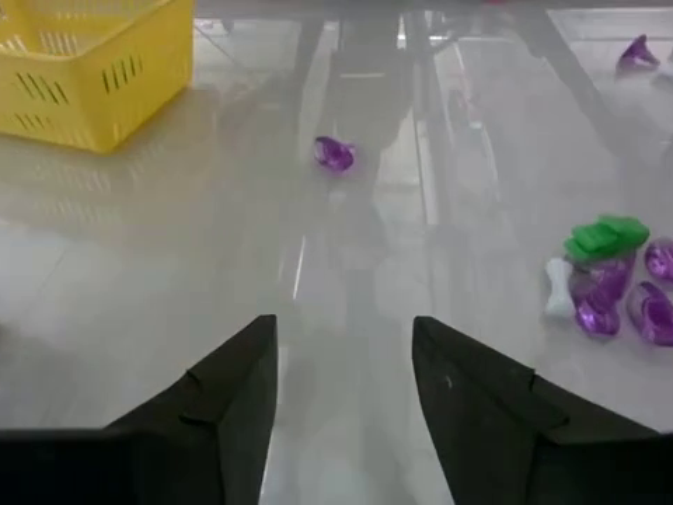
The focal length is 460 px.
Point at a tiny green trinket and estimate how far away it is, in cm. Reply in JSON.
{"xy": [602, 240], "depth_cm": 16.3}
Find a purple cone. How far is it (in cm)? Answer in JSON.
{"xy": [668, 254], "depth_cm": 16.9}
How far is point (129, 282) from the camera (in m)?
0.176
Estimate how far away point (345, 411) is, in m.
0.136
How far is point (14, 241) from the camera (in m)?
0.195
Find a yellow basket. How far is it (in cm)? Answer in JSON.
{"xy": [53, 70], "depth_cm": 19.5}
